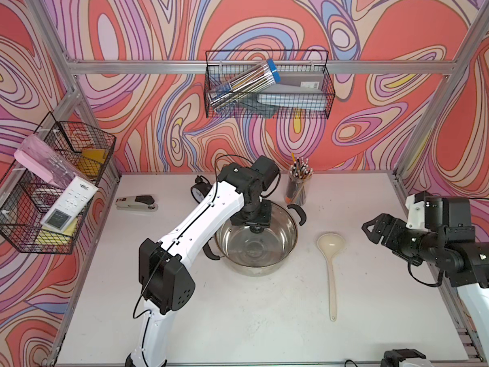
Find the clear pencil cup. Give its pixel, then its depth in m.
(300, 170), 1.006 m
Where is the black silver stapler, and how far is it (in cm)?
(137, 202), 108.4 cm
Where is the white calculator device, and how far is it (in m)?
(72, 200), 0.696 m
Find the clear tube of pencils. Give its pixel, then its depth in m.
(266, 75), 0.788 m
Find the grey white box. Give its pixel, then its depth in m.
(293, 90), 0.891 m
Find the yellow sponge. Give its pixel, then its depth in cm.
(91, 160), 79.0 cm
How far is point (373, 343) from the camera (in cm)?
82.6
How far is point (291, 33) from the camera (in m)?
0.867
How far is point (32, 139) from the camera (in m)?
0.734
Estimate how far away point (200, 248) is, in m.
0.552
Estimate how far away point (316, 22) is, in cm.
85.0
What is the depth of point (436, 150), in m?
1.049
